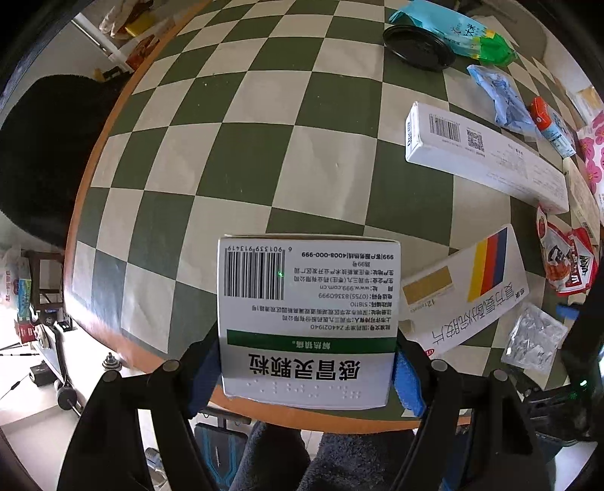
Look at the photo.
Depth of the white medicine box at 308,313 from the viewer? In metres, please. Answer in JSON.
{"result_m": 0.086}
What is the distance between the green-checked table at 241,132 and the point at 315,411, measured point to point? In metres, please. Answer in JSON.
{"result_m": 0.255}
